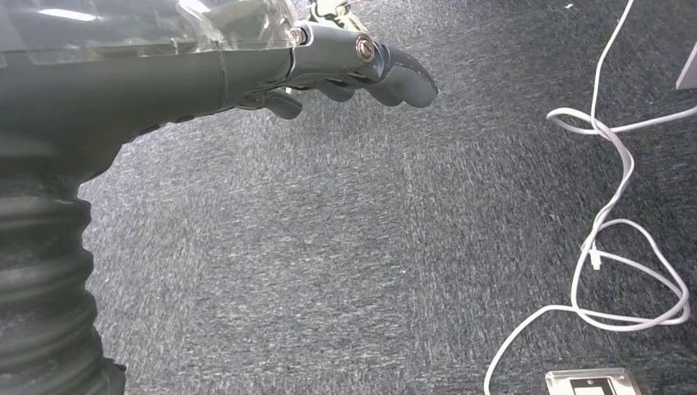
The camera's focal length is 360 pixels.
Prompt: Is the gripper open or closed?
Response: The hand looks open, with its fingers extended.

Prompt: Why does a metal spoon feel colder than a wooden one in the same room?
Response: Metal conducts heat away from your hand faster than wood does, so it feels colder.

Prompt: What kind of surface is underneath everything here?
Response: It is a floor covered in dark grey, speckled carpet.

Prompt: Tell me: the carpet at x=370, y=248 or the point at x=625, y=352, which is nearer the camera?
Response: The point at x=625, y=352.

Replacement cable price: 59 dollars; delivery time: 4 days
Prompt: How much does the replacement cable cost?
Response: The replacement cable costs 59 dollars.

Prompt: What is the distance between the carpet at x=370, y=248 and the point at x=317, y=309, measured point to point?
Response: 5.5 in.

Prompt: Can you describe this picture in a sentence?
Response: A dark grey robotic hand with a ribbed sleeve reaches in from the left above a carpeted floor, with a tangled white cable on the right and part of a pale, silvery object at the bottom edge.

